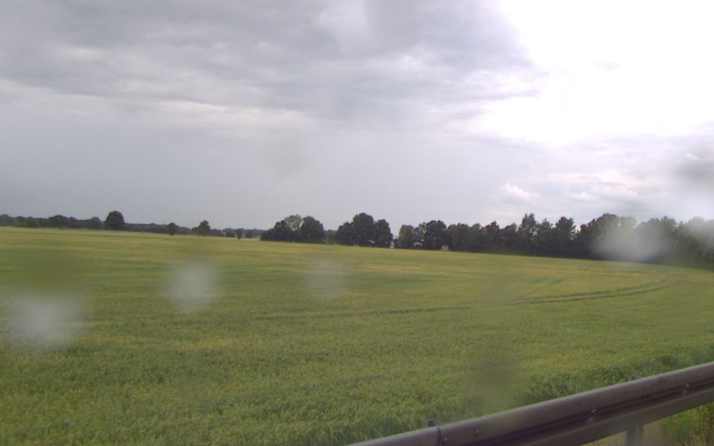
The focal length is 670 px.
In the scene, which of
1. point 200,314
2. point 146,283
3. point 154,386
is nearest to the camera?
point 154,386

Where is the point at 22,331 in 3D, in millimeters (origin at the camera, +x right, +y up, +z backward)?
(-8390, -2631, -16653)

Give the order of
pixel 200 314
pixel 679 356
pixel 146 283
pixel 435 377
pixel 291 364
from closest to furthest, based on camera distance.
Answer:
1. pixel 435 377
2. pixel 291 364
3. pixel 679 356
4. pixel 200 314
5. pixel 146 283

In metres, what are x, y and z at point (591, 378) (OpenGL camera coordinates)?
(4.85, -3.10, -13.64)

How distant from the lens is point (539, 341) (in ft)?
65.3

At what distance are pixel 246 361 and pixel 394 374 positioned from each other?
3.20m

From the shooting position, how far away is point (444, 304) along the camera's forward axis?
31.3 meters

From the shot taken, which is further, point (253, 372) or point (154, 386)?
point (253, 372)

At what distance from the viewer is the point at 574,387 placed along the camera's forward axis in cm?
1102

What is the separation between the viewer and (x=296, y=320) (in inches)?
871

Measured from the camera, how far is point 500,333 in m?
20.8

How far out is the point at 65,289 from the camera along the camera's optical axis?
97.1ft

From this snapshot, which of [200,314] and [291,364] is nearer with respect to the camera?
[291,364]

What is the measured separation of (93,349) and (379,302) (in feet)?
58.2

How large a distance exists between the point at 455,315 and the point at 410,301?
614cm

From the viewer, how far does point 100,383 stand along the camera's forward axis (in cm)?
1141

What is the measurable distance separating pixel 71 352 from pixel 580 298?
3281 cm

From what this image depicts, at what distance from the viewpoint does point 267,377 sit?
1239 centimetres

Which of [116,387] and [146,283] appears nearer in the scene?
[116,387]

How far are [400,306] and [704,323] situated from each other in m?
12.5

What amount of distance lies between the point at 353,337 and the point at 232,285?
64.1 ft

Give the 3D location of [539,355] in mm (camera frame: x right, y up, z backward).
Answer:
(4590, -3212, -16642)

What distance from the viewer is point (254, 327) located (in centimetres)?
1991
